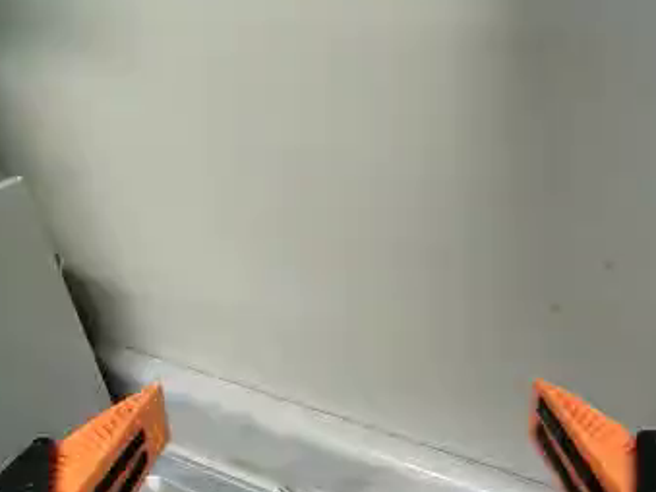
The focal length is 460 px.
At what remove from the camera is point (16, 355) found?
0.342 meters

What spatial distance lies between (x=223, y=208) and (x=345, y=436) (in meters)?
0.226

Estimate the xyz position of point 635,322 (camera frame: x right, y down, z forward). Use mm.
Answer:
(186, 46, 269)

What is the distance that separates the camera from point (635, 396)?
0.289m

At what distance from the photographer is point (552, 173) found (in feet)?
0.833

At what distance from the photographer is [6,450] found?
1.141 ft

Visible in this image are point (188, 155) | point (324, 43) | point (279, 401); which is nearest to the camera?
point (324, 43)

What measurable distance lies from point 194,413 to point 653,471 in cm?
42.9

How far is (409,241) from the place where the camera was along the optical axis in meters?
0.308

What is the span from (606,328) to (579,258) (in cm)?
5.2

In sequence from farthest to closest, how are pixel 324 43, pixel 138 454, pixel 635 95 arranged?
1. pixel 324 43
2. pixel 635 95
3. pixel 138 454

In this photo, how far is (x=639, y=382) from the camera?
0.284 meters

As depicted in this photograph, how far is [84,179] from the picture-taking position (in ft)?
1.344

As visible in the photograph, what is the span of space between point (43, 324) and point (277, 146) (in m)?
0.227

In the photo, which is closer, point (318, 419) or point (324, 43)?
point (324, 43)

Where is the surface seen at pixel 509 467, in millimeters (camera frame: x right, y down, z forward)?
(150, 183, 362)

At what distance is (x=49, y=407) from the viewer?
0.376m

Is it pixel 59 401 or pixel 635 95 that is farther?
pixel 59 401

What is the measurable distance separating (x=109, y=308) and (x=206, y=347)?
11.8cm

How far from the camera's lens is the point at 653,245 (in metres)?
0.248

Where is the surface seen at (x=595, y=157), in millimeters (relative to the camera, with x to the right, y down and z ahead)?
(140, -46, 242)

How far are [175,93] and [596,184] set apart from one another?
0.897 feet

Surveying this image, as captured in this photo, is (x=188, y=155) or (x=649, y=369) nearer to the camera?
(x=649, y=369)
